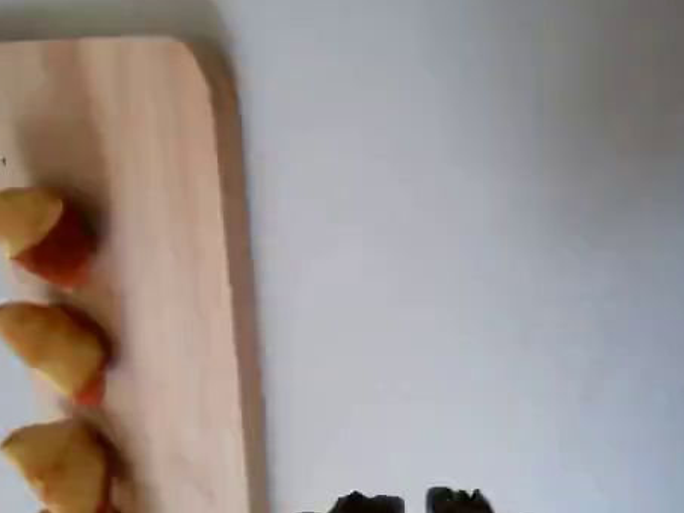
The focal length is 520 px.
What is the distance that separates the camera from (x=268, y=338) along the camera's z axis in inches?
6.17

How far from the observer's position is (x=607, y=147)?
96 mm

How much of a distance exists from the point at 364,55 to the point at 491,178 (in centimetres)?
3.8

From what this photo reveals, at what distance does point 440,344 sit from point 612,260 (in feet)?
0.135

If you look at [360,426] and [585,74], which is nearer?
[585,74]

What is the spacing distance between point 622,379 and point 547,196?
0.127ft

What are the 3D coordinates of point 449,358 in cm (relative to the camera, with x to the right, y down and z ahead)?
(2.5, 2.4, 12.6)

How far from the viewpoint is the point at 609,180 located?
0.319 feet

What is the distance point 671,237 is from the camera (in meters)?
0.095

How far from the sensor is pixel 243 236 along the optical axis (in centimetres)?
14.4

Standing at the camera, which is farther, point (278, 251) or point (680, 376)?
point (278, 251)

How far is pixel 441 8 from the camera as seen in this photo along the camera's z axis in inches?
4.10

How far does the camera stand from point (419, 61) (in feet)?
0.358

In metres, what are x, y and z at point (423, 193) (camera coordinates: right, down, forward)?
(0.018, -0.013, 0.117)

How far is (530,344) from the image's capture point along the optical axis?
0.374 ft

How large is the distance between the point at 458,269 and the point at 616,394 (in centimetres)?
3.9

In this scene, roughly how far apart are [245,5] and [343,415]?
0.365 ft

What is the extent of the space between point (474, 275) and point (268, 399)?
0.084 meters

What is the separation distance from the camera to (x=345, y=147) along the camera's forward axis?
0.408 feet

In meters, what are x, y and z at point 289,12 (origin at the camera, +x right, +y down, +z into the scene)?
(-0.012, -0.055, 0.122)

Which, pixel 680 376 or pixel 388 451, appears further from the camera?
pixel 388 451
